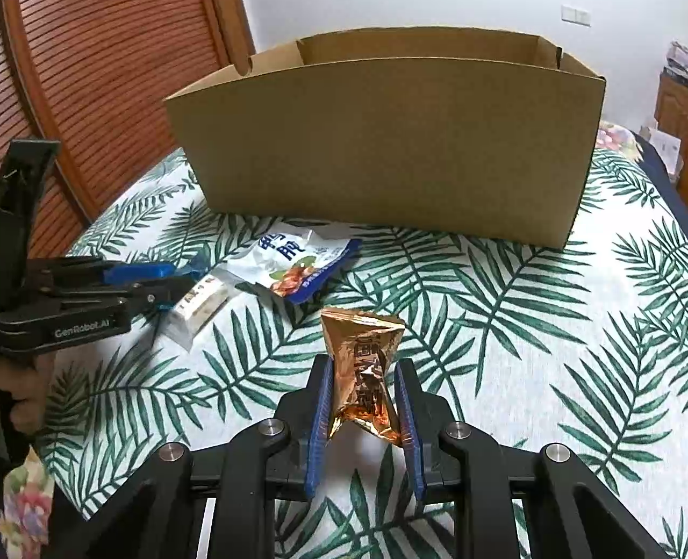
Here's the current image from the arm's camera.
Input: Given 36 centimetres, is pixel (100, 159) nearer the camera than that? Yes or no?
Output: no
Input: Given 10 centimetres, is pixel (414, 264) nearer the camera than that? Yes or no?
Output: no
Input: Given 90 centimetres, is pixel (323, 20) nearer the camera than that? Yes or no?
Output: no
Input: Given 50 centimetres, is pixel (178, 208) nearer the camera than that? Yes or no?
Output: yes
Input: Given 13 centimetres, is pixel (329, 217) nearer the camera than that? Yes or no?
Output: no
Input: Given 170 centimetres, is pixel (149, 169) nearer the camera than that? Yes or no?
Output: yes
